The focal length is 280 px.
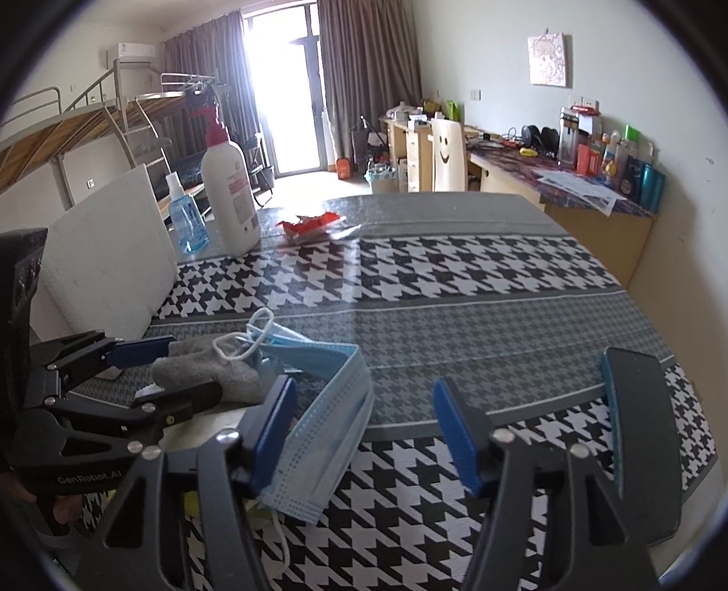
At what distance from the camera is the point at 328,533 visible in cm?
10.9

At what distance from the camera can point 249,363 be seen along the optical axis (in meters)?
0.154

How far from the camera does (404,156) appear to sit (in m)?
2.239

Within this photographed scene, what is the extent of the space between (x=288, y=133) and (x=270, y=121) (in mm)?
310

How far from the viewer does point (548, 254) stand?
28.4cm

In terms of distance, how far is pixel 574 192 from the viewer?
481 millimetres

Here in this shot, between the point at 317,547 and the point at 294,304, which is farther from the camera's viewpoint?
the point at 294,304

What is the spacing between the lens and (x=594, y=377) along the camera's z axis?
156 mm

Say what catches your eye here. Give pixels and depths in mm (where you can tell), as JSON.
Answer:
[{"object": "blue face mask", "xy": [327, 422], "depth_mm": 125}, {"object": "white pump bottle", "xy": [230, 190], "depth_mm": 275}, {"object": "dark phone", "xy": [641, 436]}, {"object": "red snack packet", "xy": [309, 227], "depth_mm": 319}, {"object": "small blue spray bottle", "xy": [184, 217], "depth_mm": 329}, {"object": "table", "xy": [455, 318], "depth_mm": 218}]

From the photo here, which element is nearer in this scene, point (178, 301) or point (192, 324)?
point (192, 324)

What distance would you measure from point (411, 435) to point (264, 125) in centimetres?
392.9

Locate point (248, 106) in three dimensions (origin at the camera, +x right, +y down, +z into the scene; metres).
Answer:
(-1.463, -2.553, 2.584)

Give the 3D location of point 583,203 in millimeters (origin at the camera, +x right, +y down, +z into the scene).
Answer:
(487, -237, 447)

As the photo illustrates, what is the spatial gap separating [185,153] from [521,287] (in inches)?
169.94

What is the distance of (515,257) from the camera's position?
0.919ft

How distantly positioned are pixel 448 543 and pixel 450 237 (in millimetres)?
307

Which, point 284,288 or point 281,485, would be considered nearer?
point 281,485

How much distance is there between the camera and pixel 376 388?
0.581 ft
